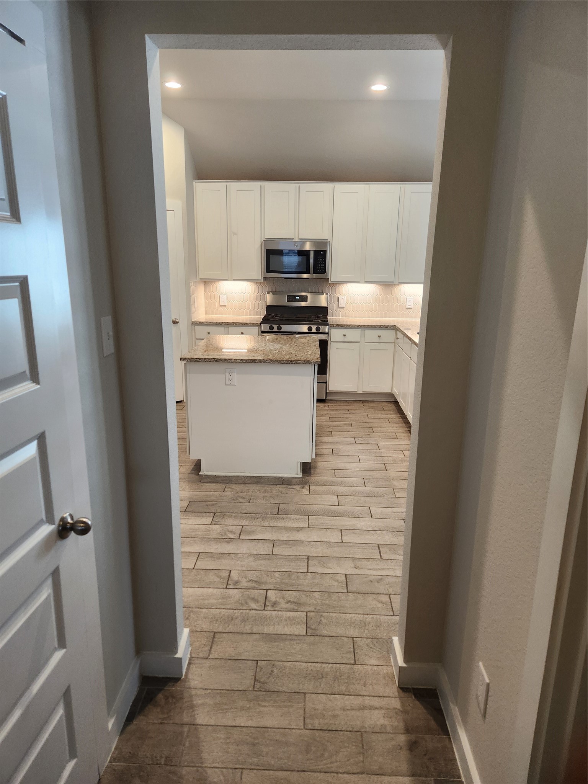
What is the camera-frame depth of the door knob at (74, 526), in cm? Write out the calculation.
Opposite edges: (57, 526), (91, 526)
Physical size parallel to the image plane ≈ 9.2 cm
Size in the image = 91 - 57 = 34 px
Focal length ≈ 520 px
Depth = focal length × physical size / size in the image = 520 × 9.2 / 34 = 140.7 cm
